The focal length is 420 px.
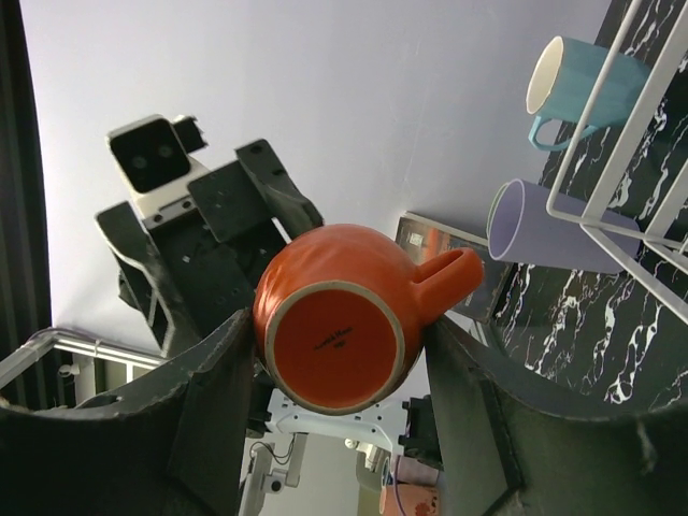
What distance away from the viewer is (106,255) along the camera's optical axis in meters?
0.88

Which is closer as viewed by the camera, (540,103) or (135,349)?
(540,103)

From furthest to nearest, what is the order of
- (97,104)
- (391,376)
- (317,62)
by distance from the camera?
(97,104) > (317,62) > (391,376)

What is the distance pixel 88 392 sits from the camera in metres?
2.77

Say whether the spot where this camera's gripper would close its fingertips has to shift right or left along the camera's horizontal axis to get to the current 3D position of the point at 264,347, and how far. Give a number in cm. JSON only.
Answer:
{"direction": "left", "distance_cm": 2.1}

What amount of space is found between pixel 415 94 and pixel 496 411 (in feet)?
2.28

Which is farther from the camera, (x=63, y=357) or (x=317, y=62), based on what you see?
(x=63, y=357)

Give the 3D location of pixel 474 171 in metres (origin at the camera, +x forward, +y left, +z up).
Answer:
(0.729, -0.219, 0.158)

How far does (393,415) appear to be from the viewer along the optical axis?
568 millimetres

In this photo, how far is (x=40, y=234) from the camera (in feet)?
6.68

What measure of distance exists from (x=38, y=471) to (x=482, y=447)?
0.226ft

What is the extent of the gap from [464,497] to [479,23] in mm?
713

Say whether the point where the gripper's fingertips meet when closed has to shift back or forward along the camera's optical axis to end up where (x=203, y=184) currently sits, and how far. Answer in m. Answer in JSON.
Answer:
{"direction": "forward", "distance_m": 0.126}

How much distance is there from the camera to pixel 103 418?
0.162 feet

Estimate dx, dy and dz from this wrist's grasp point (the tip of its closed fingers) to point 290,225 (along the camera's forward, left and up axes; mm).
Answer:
(82, 30, 40)

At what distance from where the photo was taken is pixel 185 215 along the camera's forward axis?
0.892 ft

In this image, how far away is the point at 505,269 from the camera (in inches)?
28.06

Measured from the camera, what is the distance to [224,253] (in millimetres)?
261

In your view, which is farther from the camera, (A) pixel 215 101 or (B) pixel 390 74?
(A) pixel 215 101

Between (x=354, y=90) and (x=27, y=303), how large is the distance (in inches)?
86.02

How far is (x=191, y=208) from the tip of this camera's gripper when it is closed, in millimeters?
168

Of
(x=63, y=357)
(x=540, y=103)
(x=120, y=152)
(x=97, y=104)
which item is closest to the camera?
(x=120, y=152)

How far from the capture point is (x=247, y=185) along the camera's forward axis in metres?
0.28

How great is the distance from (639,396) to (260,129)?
2.169ft

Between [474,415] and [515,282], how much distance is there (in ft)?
2.18

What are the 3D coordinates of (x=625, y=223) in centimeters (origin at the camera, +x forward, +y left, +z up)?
(41.8, -27.7, 4.0)

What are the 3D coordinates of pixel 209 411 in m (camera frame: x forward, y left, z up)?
(0.083, 0.028, -0.029)
